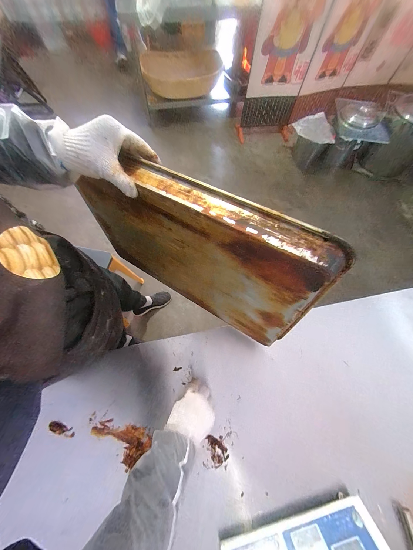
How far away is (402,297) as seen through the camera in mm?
717

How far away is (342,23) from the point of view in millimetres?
1467

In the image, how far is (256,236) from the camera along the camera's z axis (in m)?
0.284

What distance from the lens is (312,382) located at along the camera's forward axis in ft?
1.950

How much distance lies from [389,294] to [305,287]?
64.4 centimetres

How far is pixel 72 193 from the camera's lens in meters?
1.630

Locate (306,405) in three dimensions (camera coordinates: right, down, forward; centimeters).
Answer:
(27.2, 35.5, 57.3)

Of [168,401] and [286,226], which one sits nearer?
[286,226]

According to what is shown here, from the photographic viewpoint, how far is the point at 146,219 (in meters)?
0.416

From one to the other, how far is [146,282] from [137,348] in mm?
1011

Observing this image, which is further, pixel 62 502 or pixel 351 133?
pixel 351 133

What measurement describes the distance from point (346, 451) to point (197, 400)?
0.417 metres

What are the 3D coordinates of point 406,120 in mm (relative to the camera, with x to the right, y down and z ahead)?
(1557, -1203, 1640)

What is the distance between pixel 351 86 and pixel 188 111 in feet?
5.011

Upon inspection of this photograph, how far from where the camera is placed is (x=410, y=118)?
1.622 metres

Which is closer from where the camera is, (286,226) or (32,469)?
(286,226)

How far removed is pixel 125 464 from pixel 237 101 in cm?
299.1

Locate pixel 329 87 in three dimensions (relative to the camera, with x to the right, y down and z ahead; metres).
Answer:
(1.131, -1.723, 1.940)

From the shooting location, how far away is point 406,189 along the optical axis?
1.909 meters

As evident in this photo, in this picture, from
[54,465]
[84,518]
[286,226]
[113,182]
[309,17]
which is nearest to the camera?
[286,226]

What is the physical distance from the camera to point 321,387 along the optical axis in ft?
1.942

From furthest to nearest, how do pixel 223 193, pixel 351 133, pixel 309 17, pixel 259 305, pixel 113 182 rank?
pixel 351 133
pixel 309 17
pixel 259 305
pixel 113 182
pixel 223 193

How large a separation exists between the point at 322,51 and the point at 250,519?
8.851 ft
